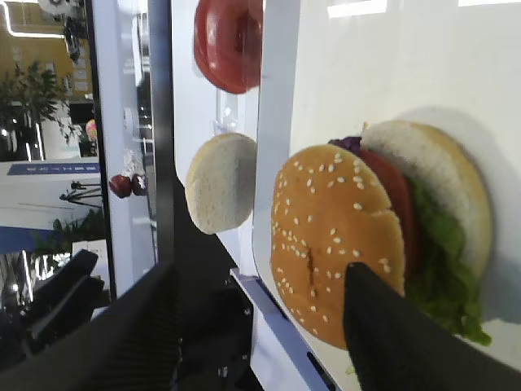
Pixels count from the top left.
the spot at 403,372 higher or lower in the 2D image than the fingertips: lower
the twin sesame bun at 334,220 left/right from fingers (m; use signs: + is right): +0.027
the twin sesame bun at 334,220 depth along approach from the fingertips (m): 0.031
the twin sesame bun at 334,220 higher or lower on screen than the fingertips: higher
